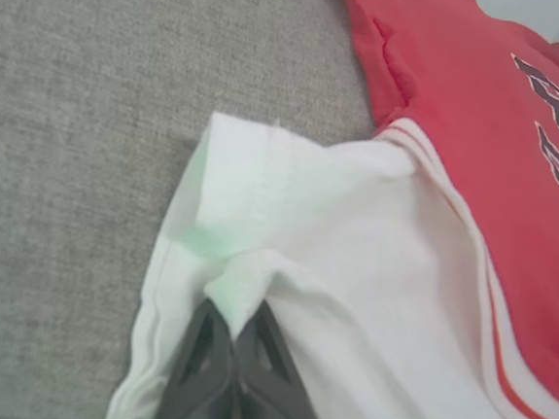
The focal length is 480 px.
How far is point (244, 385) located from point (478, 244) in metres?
0.081

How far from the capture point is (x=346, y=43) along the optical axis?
16.0 centimetres

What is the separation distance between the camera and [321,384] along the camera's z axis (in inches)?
3.54

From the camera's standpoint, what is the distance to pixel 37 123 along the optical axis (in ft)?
0.281

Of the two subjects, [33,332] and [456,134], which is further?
[456,134]

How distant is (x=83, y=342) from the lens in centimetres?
7.2

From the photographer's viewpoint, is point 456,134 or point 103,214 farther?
point 456,134

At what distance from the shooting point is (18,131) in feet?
0.273

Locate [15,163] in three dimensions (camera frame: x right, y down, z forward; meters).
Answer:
(-0.046, -0.008, 0.080)

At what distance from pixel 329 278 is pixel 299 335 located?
16mm

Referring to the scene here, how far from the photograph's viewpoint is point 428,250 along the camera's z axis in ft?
0.399

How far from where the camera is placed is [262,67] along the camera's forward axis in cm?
12.8

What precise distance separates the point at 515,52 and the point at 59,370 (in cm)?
25.5

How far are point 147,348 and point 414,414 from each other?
55 millimetres

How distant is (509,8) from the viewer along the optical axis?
0.598 metres

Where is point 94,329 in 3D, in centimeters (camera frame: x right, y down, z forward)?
(-3.0, 1.9, 7.4)

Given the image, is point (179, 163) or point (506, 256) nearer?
point (179, 163)

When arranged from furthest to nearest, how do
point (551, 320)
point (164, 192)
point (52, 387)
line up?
1. point (551, 320)
2. point (164, 192)
3. point (52, 387)

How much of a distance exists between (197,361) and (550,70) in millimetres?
260

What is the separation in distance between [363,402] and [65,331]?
56 millimetres

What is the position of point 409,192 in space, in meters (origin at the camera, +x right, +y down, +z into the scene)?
(0.033, -0.004, 0.125)

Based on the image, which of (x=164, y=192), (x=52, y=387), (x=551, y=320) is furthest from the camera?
(x=551, y=320)

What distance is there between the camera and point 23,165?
0.264ft
